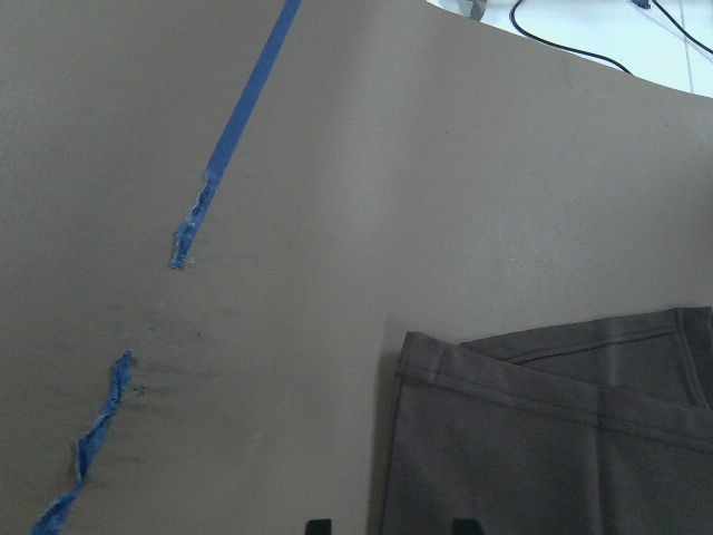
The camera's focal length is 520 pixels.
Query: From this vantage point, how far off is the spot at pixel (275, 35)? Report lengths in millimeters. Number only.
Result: 335
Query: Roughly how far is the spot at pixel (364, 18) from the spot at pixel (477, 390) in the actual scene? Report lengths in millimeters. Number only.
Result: 262
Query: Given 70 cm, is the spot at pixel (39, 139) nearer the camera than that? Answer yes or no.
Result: yes
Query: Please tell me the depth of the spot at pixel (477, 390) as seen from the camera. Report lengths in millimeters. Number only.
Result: 255
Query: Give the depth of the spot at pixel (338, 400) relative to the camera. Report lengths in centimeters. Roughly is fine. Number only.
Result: 24
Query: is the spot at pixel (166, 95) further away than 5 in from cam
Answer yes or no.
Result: yes
